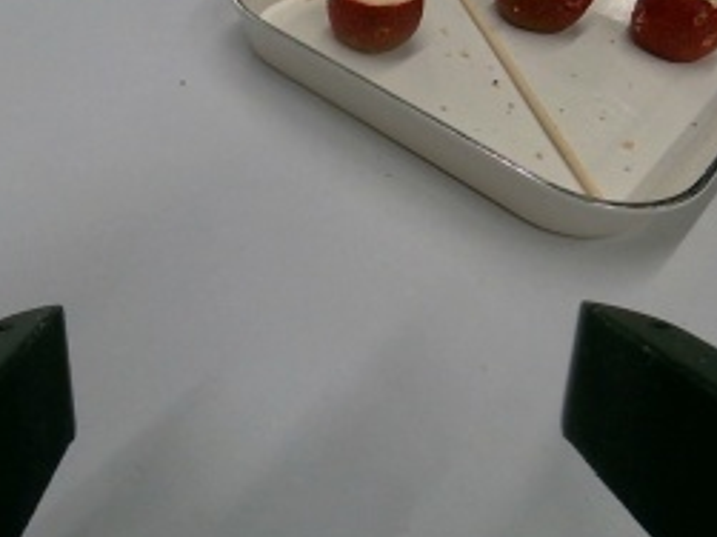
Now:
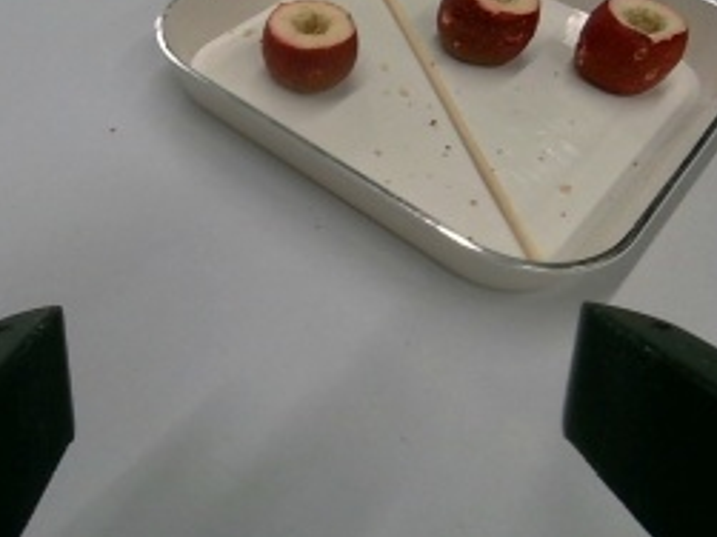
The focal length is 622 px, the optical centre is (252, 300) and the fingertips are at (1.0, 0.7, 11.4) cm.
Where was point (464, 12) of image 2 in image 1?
out of view
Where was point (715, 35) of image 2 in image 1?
out of view
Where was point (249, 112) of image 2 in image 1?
[321, 60]
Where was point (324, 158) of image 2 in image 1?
[395, 101]
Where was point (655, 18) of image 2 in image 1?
out of view
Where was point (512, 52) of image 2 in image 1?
[571, 18]
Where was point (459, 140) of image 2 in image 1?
[521, 99]
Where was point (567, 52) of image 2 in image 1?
[621, 23]
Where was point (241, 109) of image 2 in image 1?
[312, 58]
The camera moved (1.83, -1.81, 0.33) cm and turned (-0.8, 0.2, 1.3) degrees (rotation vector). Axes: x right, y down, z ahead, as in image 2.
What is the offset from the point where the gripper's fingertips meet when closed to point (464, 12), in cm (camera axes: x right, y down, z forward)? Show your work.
Match in image 1: out of view, so can't triangulate
Depth ≈ 19.3 cm
Right of the camera = (x - centre x) * depth / focal length = (464 - 252) * 19.3 / 622 = 6.6 cm
Down from the camera = (y - centre y) * depth / focal length = (12 - 300) * 19.3 / 622 = -8.9 cm
From the fingertips = (right, down, depth) - fingertips = (6.6, -8.9, 19.3) - (1.0, 0.7, 11.4) = (5.6, -9.6, 7.9) cm
Would closing now pinch that exact spot? no
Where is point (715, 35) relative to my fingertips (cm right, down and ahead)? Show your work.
Match in image 1: out of view, so can't triangulate
Depth ≈ 20.3 cm
Right of the camera ≈ 15.3 cm
Down from the camera ≈ -8.7 cm
From the fingertips = (right, down, depth) - fingertips = (15.3, -8.7, 20.3) - (1.0, 0.7, 11.4) = (14.3, -9.4, 8.9) cm
Would closing now pinch that exact spot? no
